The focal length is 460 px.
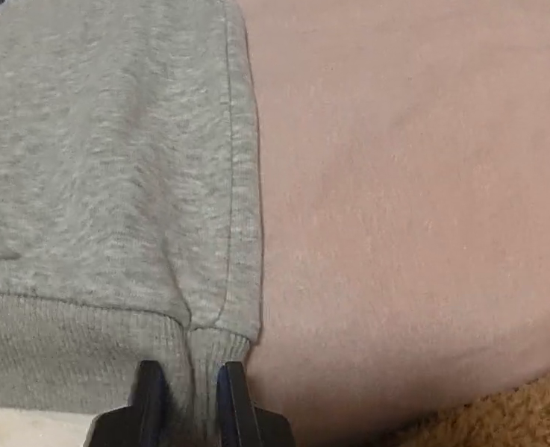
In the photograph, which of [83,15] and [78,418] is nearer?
[78,418]

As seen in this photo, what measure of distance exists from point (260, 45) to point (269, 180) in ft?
0.212

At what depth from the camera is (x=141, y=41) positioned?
0.575 ft

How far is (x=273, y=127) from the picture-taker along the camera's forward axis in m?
0.151

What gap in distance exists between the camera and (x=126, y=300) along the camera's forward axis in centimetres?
11.2

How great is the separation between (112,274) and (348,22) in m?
0.135

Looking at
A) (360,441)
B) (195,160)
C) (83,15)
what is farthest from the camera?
(83,15)

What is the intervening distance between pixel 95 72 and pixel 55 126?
0.099 feet

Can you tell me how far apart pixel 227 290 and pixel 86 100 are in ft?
0.312

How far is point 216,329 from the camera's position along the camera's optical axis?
0.112 m

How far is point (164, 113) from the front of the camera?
152 mm

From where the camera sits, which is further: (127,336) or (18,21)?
(18,21)

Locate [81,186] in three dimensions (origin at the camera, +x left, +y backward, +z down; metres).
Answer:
(0.060, -0.135, -0.012)

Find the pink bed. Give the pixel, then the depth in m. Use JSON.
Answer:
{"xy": [461, 166], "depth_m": 0.136}

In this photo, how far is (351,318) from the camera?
0.116 m

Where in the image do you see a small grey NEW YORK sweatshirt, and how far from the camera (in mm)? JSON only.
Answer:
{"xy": [51, 151], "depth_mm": 146}

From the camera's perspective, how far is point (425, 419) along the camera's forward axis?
0.104m

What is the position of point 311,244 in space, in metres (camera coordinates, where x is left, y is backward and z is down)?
(-0.010, -0.130, 0.006)

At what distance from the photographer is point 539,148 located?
133 mm
